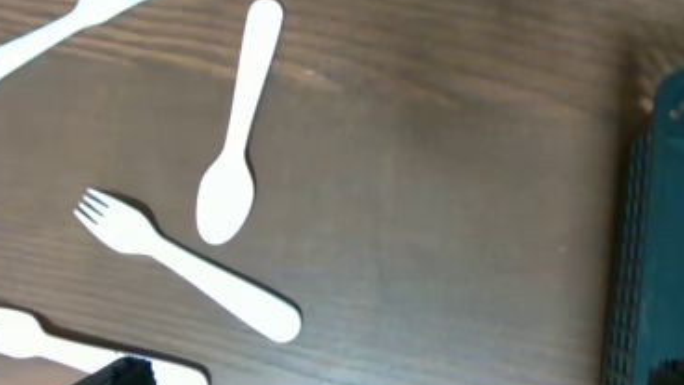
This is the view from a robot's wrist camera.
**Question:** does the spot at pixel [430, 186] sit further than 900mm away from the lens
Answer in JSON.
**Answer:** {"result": false}

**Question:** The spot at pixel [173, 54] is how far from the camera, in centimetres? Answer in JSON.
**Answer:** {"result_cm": 40.3}

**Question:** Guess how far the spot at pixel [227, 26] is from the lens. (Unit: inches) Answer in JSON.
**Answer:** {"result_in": 15.8}

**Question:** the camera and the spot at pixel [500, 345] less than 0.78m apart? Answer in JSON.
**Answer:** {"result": true}

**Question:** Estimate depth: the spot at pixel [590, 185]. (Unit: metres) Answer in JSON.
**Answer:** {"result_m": 0.367}

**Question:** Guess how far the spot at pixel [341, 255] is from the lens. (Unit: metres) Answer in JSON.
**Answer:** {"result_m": 0.377}

